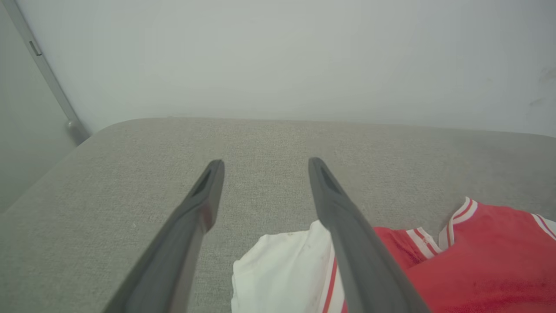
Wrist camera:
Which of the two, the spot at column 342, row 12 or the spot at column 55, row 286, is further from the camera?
The spot at column 342, row 12
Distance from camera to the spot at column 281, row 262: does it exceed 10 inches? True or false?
False
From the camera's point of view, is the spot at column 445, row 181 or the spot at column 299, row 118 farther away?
The spot at column 299, row 118
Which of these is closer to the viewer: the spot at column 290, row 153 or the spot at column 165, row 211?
The spot at column 165, row 211
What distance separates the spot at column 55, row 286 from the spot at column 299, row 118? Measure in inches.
21.9 inches
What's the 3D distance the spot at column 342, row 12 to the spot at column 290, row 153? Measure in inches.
14.0 inches
